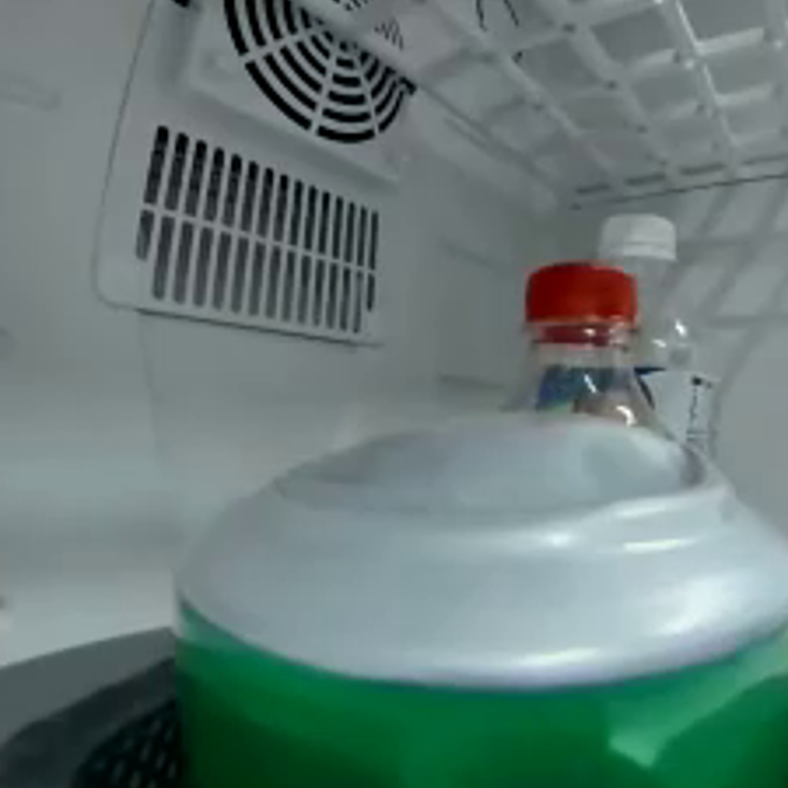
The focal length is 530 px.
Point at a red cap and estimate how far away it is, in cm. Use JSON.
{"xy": [576, 288], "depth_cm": 12.5}
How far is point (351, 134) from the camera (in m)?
0.168
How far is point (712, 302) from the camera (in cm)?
23.9
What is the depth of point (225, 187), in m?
0.139
